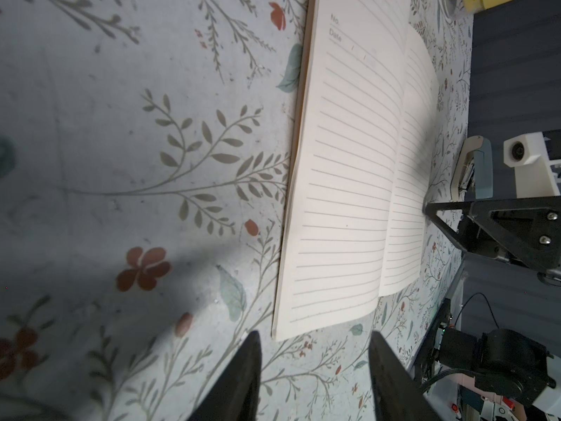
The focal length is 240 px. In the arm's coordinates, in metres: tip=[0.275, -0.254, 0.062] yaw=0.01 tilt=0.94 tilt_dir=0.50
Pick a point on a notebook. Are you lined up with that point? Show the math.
Notebook: at (364, 139)
Where the gripper would land if lowered straight down: (247, 308)
Error right in the image ~ 0.097 m
Error up in the image ~ 0.094 m
Image right, in the arm's axes = (cos(yaw), sin(yaw)) = (cos(0.01), sin(0.01)) = (1.000, 0.010)
Image up, in the arm's axes = (-sin(yaw), cos(yaw)) = (-0.010, 1.000)
Move = error right * image right + error up * image up = 0.097 * (1.000, 0.010) + 0.094 * (-0.010, 1.000) = (0.096, 0.095) m
Target = tip + move = (0.275, -0.254) + (0.096, 0.095) = (0.371, -0.159) m
Distance to move = sqrt(0.096**2 + 0.095**2) = 0.135 m
Lined up (within 0.02 m)? 0.135 >= 0.02, so no
